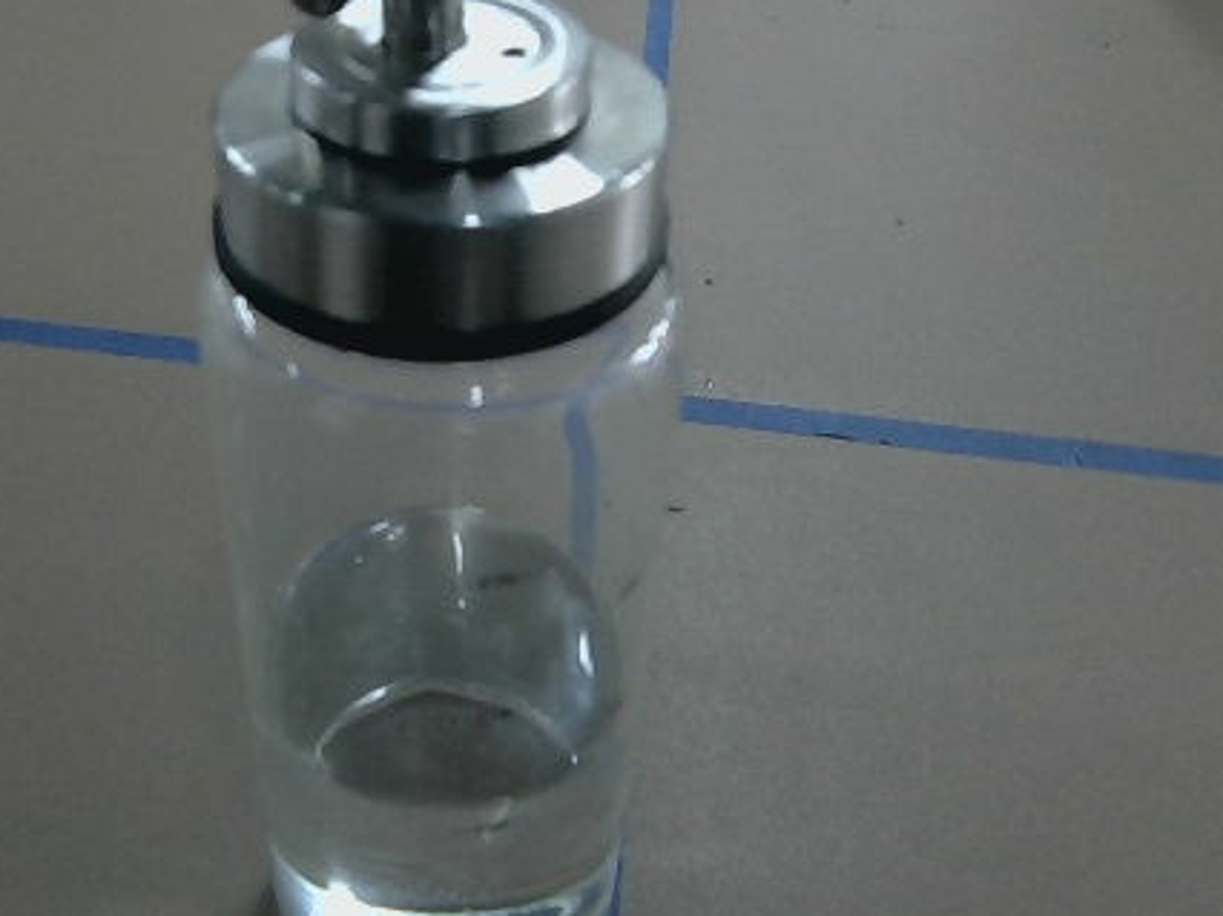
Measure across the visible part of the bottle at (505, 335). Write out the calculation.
True span ≈ 5.4 cm
Edges: (202, 335), (670, 335)
Span in pixels = 670 - 202 = 468 px
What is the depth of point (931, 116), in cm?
47.7
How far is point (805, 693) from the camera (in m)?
0.282
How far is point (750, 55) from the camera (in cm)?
51.2
